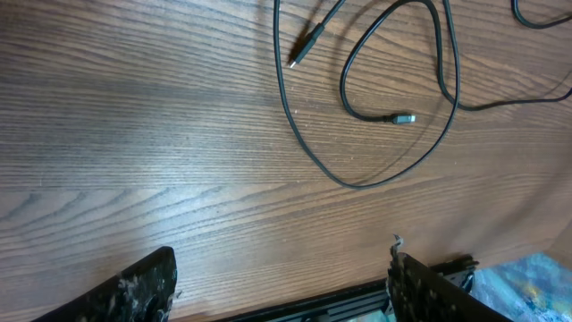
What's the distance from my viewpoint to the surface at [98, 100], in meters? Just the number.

0.203

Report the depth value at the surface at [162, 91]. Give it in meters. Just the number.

0.218

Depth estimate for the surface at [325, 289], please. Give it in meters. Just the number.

0.443

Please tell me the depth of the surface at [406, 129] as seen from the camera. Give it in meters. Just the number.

0.346

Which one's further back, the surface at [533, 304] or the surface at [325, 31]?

surface at [533, 304]

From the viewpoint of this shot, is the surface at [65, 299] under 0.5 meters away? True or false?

True

